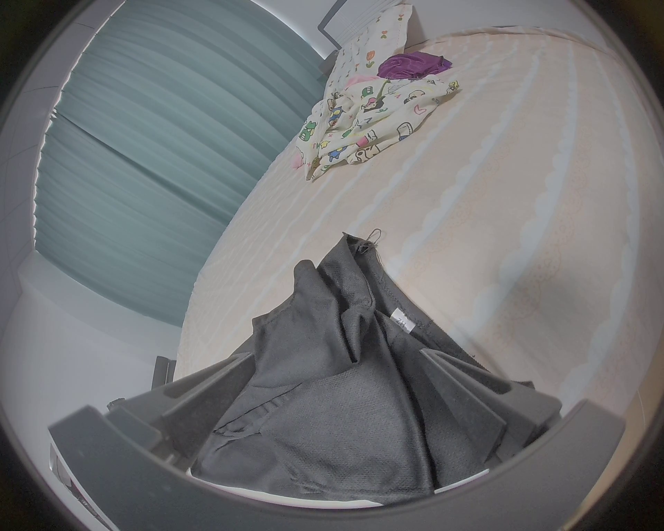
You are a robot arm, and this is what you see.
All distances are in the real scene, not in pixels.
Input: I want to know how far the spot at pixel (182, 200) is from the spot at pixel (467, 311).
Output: about 184.5 centimeters
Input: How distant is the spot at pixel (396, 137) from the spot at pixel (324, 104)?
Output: about 18.2 centimeters
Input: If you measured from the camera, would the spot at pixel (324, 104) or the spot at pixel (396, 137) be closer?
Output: the spot at pixel (396, 137)
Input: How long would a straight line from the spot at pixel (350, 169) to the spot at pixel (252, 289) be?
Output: about 28.7 centimeters
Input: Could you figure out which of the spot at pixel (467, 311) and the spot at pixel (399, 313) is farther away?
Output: the spot at pixel (399, 313)
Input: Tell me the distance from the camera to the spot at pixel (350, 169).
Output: about 28.0 centimeters
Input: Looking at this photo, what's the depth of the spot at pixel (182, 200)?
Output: about 120.0 centimeters
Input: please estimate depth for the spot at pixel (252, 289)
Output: about 33.7 centimeters
